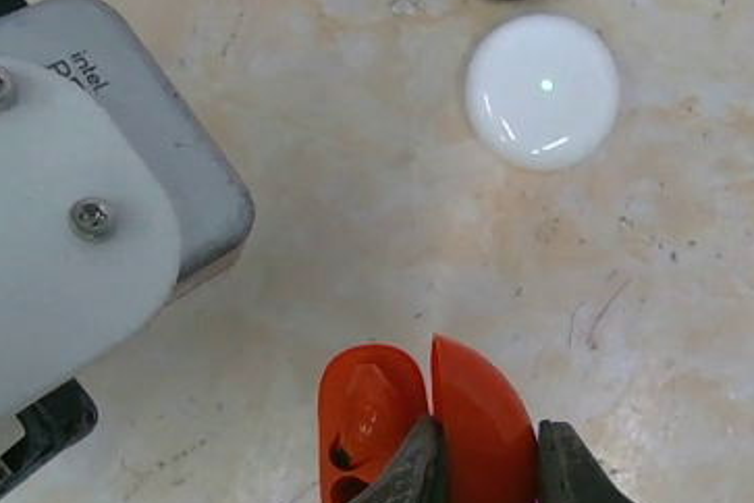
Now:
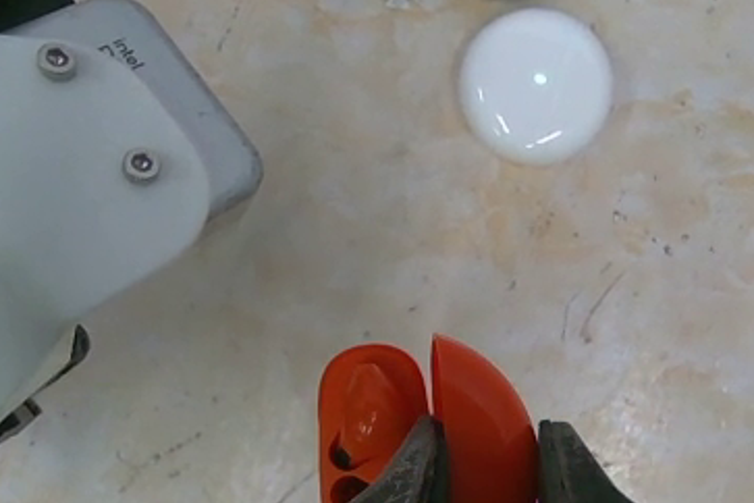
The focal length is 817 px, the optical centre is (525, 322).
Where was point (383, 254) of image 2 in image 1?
[388, 261]
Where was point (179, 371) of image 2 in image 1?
[184, 378]
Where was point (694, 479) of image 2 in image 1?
[701, 486]
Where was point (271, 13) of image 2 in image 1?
[275, 18]
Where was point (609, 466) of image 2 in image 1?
[616, 473]
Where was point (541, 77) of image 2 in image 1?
[547, 83]
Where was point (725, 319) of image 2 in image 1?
[732, 325]
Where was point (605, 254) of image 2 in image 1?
[611, 261]
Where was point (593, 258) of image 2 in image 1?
[599, 265]
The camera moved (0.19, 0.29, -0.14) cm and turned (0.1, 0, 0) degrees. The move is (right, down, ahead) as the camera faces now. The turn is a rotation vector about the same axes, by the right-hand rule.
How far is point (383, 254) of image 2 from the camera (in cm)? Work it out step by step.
Match in image 1: (388, 261)
Lens distortion: small
Without the rotation = (388, 261) rotated by (-0.1, 0, 0) degrees = (388, 262)
Parallax in y = 262 - 254 = 8 px, too small to triangulate
Depth ≈ 27.0 cm
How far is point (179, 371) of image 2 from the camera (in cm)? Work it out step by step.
Match in image 1: (184, 378)
Lens distortion: small
Without the rotation = (184, 378) rotated by (-0.1, 0, 0) degrees = (184, 379)
Parallax in y = 379 - 371 = 8 px, too small to triangulate
Depth ≈ 26.5 cm
